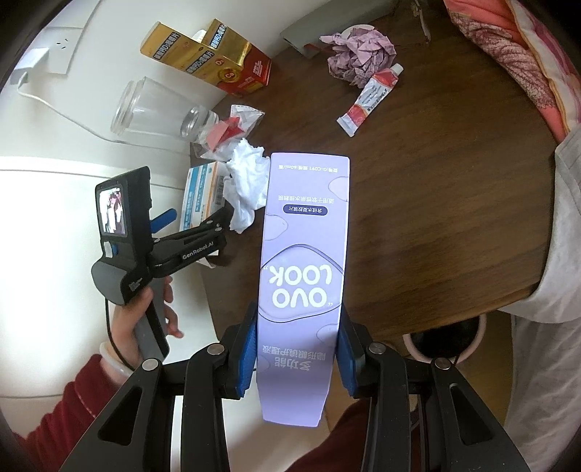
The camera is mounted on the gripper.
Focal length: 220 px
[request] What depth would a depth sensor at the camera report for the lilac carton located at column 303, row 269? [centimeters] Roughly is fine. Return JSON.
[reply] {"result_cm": 9}
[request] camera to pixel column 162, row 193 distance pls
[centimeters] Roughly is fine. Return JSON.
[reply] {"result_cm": 51}
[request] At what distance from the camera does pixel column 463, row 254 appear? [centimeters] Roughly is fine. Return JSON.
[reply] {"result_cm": 13}
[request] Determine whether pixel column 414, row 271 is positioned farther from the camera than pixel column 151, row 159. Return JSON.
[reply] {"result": false}
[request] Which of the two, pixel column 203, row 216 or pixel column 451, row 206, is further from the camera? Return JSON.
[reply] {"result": "pixel column 203, row 216"}
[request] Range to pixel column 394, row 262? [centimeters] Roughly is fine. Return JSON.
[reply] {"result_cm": 16}
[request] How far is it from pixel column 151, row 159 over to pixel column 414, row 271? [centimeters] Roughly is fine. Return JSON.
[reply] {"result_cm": 53}
